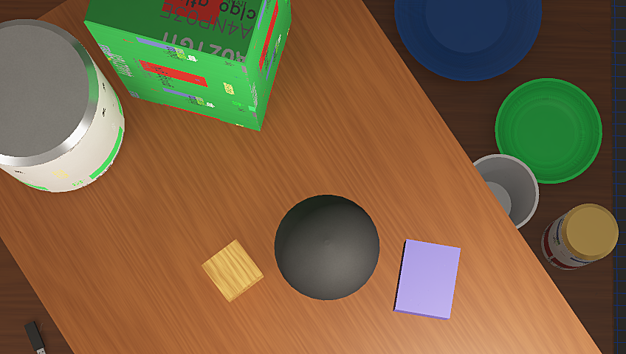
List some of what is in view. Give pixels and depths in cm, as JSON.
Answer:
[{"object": "can", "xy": [579, 237], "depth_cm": 138.6}, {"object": "block", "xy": [232, 271], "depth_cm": 80.8}]

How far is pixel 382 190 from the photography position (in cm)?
83.8

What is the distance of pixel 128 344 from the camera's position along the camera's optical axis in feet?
2.71

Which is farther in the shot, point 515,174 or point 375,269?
point 515,174

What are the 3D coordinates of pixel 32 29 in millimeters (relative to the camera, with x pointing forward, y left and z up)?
(738, 138, 73)

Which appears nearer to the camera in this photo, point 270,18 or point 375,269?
point 270,18

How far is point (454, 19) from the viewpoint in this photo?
5.074 ft

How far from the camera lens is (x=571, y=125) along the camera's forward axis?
1.53 metres

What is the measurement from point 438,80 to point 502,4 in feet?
0.34

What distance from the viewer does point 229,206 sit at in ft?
2.75

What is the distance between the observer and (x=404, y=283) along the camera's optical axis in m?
0.81

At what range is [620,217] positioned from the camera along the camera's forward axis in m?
2.40

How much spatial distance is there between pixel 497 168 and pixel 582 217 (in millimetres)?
118

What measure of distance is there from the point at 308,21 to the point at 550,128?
72.4 centimetres

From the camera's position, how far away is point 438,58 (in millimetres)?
1532

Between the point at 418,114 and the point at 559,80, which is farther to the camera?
the point at 559,80

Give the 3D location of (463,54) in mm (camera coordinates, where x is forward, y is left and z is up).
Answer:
(1540, -154, 126)

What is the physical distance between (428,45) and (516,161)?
17.6 centimetres
